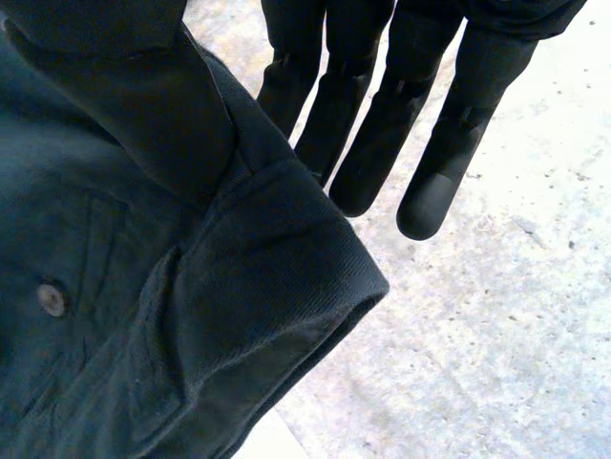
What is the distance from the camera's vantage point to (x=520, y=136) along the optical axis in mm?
654

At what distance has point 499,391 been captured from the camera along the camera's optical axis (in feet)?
2.029

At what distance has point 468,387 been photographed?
0.632m

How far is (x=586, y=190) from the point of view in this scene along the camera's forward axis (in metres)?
0.615

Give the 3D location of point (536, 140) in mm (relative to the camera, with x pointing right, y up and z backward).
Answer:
(406, 149, -647)

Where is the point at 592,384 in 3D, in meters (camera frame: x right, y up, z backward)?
(0.454, -0.248, -0.583)

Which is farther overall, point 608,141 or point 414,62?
point 608,141

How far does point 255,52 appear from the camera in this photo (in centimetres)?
82.5

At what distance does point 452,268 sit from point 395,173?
200 millimetres

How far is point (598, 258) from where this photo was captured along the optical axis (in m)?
0.600

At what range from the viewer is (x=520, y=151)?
65.1cm

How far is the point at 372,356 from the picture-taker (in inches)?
26.89

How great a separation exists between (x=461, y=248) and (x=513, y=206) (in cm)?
11.2

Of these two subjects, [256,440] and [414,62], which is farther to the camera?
[256,440]

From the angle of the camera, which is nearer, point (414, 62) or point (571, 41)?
point (414, 62)

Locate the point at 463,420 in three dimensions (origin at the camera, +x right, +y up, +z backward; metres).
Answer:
(0.272, -0.327, -0.629)

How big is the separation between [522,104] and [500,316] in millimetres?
372

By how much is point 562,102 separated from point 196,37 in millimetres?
772

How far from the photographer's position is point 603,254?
59.8 centimetres

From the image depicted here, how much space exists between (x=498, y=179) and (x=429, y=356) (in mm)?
333

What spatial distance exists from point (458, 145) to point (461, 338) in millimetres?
363
